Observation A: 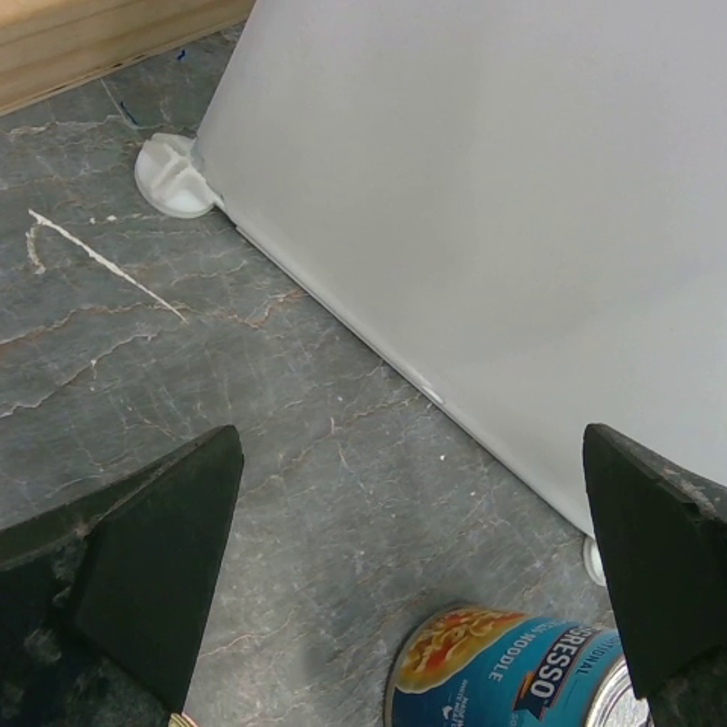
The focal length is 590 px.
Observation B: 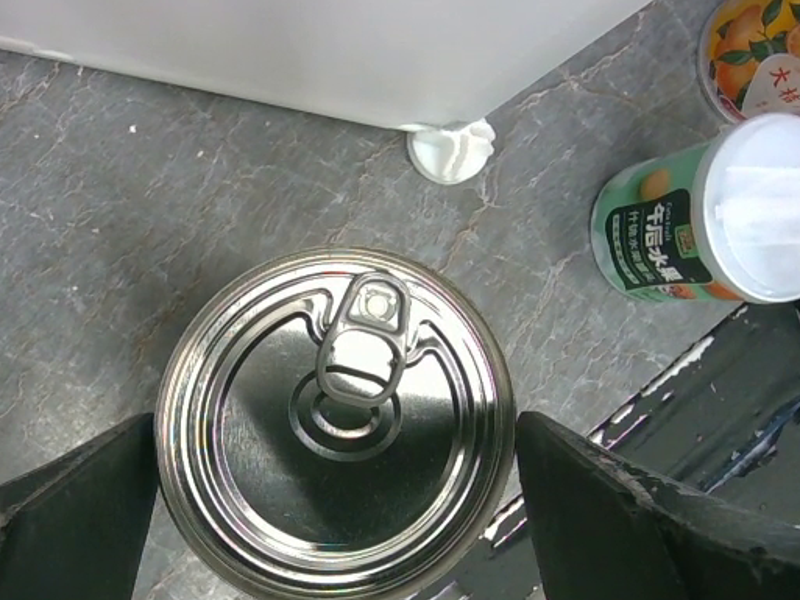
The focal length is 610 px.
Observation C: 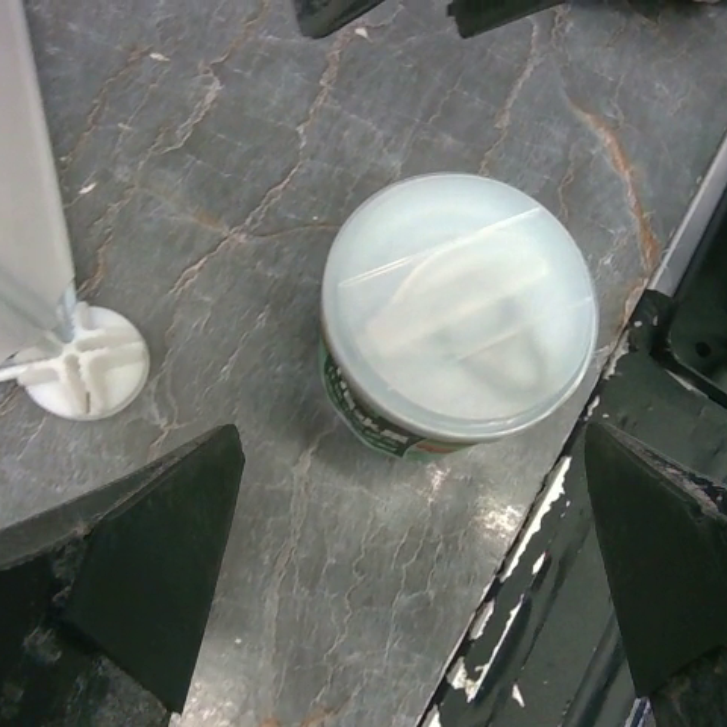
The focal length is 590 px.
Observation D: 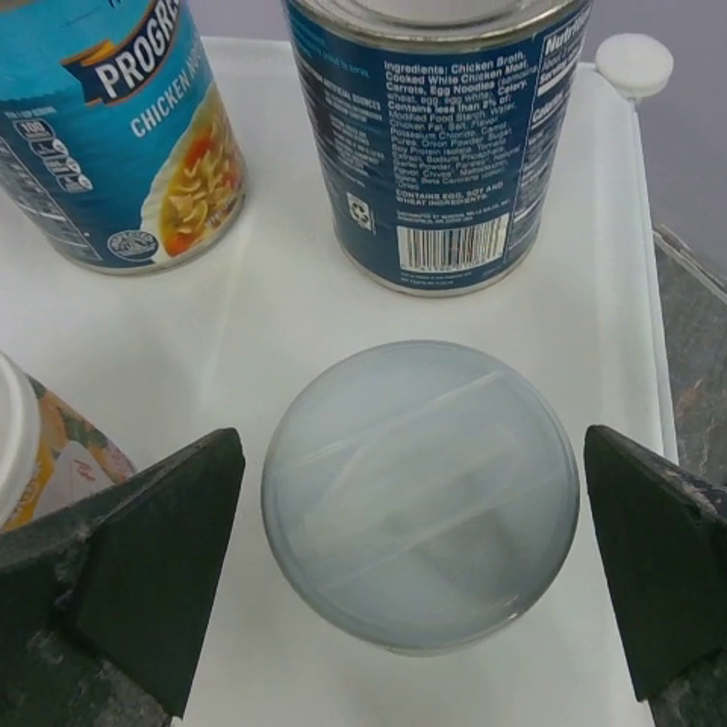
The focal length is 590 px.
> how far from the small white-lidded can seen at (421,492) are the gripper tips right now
Approximately 2.7 centimetres
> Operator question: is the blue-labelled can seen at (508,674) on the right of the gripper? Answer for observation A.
Yes
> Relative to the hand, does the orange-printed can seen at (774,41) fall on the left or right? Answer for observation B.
Right
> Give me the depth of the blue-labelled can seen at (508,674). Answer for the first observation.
Approximately 21.1 centimetres
